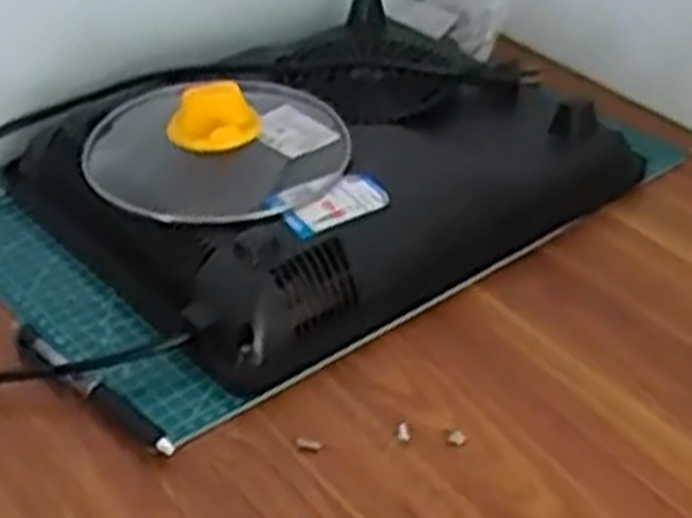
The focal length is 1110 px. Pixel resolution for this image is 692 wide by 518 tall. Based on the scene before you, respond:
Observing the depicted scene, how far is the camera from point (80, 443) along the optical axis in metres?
0.556

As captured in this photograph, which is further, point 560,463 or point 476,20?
point 476,20

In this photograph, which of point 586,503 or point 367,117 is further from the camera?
point 367,117

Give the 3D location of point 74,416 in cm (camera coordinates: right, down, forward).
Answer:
(-14.2, 8.2, 57.2)

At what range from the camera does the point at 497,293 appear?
66.0 cm

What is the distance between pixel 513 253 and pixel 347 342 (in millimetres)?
136

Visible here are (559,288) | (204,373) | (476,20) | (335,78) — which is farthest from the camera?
(476,20)

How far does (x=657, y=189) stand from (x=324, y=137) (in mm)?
233

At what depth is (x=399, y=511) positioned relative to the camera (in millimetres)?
522

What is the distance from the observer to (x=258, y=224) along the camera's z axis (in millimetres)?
610

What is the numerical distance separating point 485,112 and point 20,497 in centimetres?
40.9

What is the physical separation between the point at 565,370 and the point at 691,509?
4.16 inches

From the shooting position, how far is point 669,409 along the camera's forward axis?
0.592 meters

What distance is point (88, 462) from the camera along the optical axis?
1.793ft

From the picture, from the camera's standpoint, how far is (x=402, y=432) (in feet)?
1.844

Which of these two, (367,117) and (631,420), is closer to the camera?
(631,420)

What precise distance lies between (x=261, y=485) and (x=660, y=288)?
281 mm

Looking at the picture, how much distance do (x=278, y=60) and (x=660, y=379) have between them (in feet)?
1.141

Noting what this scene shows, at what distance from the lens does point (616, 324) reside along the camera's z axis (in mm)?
643

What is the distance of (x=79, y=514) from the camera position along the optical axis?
0.528 m

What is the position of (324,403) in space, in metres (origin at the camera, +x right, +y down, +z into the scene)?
(-0.011, 0.076, 0.579)

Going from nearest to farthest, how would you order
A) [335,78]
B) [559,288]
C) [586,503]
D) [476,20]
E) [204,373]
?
[586,503] < [204,373] < [559,288] < [335,78] < [476,20]

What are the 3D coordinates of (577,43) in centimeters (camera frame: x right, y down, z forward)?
(18.3, -17.0, 88.7)
